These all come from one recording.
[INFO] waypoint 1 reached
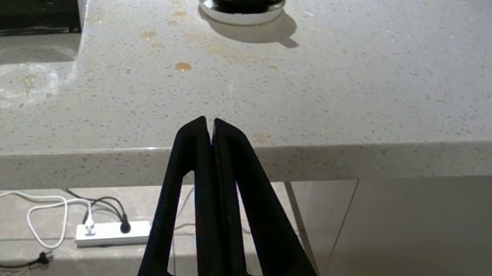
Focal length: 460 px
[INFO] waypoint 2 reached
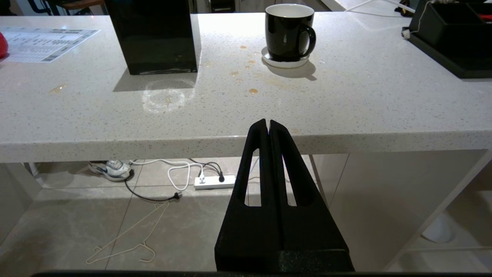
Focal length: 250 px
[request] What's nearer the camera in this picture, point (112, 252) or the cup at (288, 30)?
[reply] The cup at (288, 30), I think.
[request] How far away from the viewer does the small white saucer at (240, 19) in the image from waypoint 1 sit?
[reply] About 0.521 m from the camera.
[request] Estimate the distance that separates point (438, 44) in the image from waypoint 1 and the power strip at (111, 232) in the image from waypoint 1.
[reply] I get 1.057 m.
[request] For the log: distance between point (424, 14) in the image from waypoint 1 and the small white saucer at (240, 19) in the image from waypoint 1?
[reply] I get 0.222 m.
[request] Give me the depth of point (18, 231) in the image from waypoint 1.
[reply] 1.291 m, roughly.
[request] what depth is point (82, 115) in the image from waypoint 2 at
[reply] About 0.395 m from the camera.
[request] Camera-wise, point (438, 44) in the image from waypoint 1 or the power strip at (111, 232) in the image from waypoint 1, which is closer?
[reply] That would be point (438, 44) in the image from waypoint 1.
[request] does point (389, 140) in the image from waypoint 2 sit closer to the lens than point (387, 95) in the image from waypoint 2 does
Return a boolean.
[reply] True
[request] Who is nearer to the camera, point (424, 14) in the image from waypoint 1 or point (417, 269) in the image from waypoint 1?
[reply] Point (424, 14) in the image from waypoint 1.
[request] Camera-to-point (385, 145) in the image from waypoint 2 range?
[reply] I'd estimate 0.373 m.
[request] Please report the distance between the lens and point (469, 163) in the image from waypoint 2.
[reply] It's roughly 0.415 m from the lens.
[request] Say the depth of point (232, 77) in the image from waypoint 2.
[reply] About 0.486 m from the camera.
